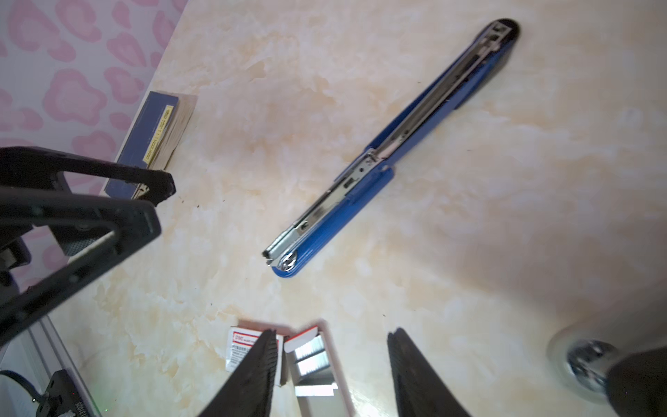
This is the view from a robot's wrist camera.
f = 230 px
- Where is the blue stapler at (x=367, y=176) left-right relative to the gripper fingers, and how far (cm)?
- right 3.3 cm
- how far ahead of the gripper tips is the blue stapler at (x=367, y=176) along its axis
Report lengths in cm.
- 13.2 cm
